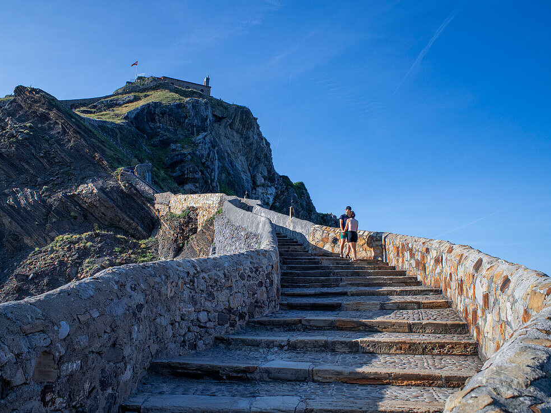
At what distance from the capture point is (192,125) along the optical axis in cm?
4333

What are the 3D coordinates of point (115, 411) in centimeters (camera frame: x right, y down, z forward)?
(-132, 169, 323)

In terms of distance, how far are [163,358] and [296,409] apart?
5.44ft

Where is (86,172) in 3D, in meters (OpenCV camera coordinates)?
(-11.73, -2.14, 24.31)

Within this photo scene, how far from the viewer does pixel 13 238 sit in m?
21.7

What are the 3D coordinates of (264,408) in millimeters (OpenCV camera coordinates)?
(-91, 1613, 3163)

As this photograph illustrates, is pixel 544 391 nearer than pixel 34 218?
Yes

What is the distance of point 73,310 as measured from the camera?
2908mm

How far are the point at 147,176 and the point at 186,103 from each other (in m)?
20.1

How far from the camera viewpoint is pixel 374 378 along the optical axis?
3.66 meters

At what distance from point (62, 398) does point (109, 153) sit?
26.0m

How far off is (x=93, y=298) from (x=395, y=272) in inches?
247

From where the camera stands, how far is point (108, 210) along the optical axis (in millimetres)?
22526

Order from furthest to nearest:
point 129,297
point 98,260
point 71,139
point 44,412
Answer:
point 71,139 > point 98,260 > point 129,297 > point 44,412

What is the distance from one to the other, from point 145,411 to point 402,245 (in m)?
6.21

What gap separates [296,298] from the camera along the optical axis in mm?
6886

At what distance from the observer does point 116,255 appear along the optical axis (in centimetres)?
1981

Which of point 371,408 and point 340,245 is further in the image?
point 340,245

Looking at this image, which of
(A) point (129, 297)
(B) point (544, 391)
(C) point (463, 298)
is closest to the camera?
(B) point (544, 391)

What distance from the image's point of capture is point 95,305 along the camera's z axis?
3.15 metres

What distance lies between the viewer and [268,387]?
3.69 metres

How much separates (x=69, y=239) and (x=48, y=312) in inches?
816
